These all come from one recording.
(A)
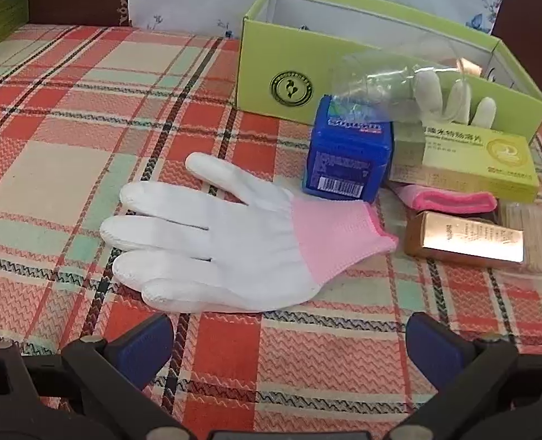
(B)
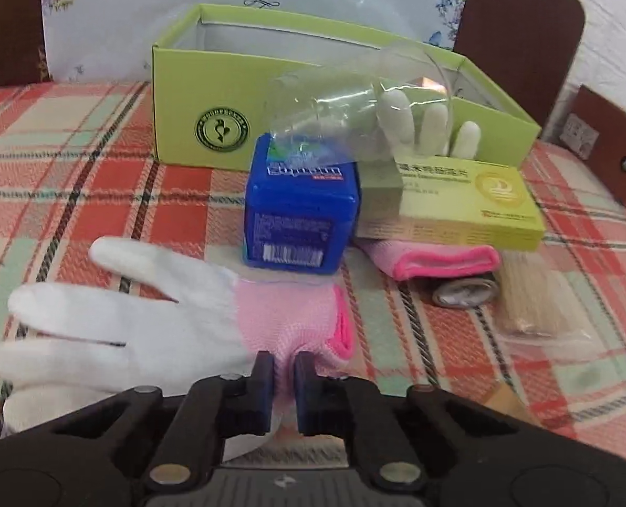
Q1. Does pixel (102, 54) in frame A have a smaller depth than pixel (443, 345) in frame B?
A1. Nope

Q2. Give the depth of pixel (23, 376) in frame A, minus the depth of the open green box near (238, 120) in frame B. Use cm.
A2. -16.4 cm

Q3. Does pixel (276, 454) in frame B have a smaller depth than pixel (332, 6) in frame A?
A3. Yep

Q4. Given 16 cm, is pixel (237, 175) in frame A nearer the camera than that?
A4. Nope

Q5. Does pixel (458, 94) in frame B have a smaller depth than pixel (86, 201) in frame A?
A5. Nope

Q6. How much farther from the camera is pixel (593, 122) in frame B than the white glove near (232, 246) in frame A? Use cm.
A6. 20.9 cm

